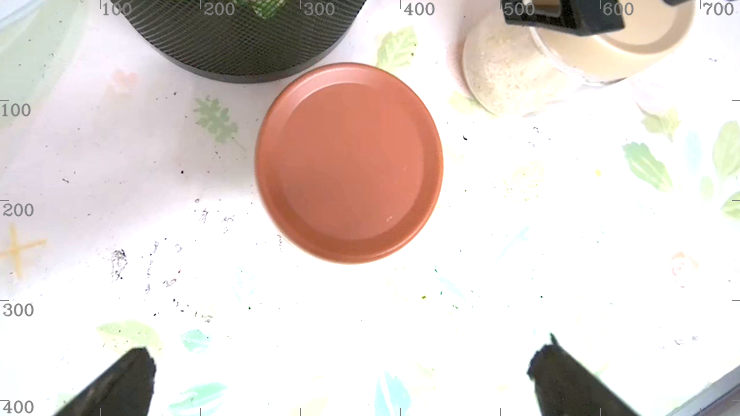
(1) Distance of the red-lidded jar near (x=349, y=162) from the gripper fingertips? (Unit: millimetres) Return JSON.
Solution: {"value_mm": 83}
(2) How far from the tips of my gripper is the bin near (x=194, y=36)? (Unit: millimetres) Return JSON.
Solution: {"value_mm": 192}
